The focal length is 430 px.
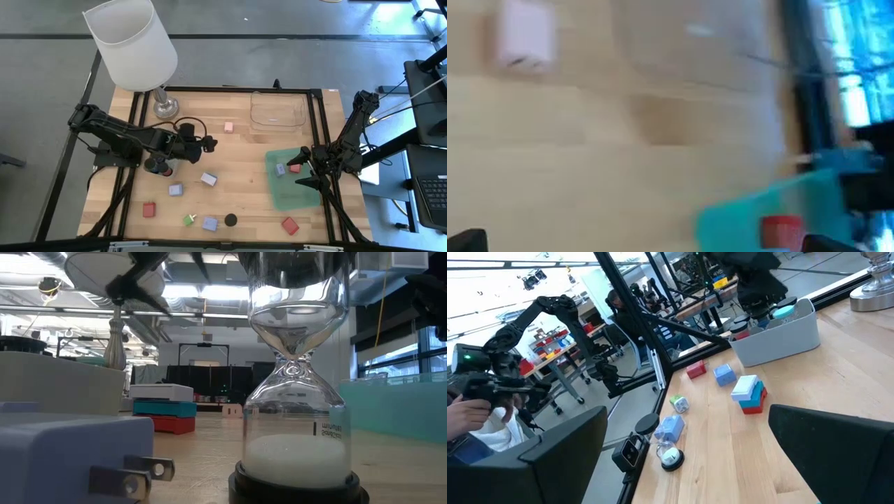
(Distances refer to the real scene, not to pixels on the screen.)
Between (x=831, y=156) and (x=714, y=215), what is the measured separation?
0.277m

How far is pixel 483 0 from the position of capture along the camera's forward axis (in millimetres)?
307

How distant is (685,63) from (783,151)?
0.198 meters

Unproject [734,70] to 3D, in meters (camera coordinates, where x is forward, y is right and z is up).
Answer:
(0.535, 0.072, 0.064)

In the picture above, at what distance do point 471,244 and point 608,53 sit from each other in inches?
12.33

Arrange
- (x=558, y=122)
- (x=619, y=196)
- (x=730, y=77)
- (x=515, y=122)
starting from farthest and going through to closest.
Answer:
(x=730, y=77) > (x=619, y=196) > (x=558, y=122) > (x=515, y=122)

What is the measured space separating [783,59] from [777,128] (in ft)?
0.356

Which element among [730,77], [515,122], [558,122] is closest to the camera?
[515,122]

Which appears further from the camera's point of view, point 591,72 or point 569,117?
point 591,72

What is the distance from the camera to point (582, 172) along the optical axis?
0.336 metres

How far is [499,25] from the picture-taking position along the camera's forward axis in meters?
0.302

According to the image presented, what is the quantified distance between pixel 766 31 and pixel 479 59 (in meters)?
0.418

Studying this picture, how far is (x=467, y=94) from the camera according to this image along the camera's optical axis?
0.920ft

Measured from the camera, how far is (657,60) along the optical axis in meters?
0.435

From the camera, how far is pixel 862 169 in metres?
0.652

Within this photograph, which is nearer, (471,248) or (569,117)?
(471,248)

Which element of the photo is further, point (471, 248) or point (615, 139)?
point (615, 139)

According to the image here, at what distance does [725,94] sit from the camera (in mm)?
510

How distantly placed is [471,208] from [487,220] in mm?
14

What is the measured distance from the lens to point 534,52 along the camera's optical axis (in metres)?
0.300

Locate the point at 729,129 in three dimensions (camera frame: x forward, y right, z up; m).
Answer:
(0.502, 0.063, -0.006)

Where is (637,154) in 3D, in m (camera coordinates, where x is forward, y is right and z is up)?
(0.385, -0.031, -0.026)

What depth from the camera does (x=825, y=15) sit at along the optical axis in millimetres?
725
